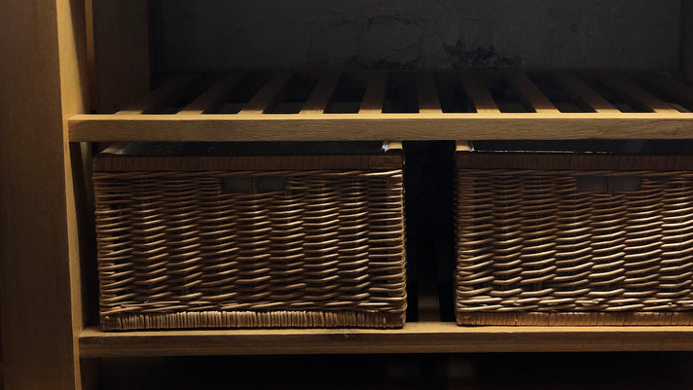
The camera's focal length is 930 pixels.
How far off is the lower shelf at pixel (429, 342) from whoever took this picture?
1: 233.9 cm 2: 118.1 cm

2

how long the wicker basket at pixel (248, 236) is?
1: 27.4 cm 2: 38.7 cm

2

